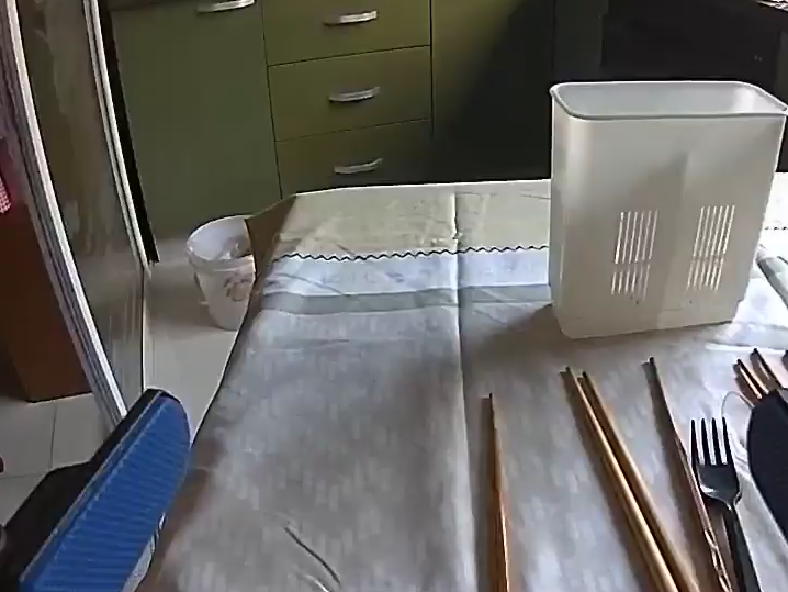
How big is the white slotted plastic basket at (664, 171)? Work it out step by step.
Physical size ≈ 16.4 cm
Edges: (669, 81), (669, 327)
Size in pixels = 327 - 81 = 246 px
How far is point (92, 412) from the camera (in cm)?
129.8
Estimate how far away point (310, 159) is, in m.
1.91
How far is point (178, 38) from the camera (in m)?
1.59
